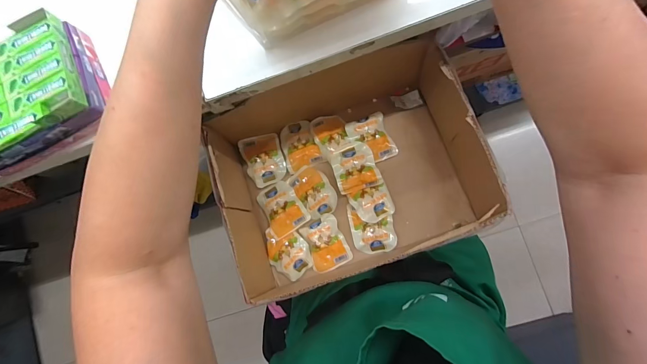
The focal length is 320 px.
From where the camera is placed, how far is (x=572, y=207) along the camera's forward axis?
23.7cm

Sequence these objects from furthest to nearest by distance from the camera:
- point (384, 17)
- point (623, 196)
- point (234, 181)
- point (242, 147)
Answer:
point (242, 147) > point (234, 181) > point (384, 17) > point (623, 196)

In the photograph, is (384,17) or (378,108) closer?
(384,17)

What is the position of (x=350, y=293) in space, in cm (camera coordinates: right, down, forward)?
(3.9, 16.1, 45.4)

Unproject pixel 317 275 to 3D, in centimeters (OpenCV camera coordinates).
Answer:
(-1.0, 16.3, 54.6)

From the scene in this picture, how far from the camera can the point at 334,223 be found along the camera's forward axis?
0.54 metres

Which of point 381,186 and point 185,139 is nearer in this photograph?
point 185,139

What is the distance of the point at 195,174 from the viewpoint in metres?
0.26

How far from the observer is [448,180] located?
21.74 inches

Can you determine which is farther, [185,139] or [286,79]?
[286,79]

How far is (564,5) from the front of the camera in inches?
6.61

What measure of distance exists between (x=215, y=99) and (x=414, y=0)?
241mm

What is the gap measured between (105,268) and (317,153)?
0.40 meters

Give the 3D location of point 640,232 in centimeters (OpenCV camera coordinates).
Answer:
(18.8, 3.0, 18.7)

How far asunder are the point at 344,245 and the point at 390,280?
4.80 inches

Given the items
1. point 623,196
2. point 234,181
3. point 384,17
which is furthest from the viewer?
point 234,181

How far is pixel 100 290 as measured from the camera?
20.2 cm

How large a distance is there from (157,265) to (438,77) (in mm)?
441

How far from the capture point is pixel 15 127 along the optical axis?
0.33 meters

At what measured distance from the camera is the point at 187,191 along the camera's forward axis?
25.0 cm

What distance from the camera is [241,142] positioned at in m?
0.59

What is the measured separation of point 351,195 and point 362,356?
0.35 metres

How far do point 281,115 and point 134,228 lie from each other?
0.39 m
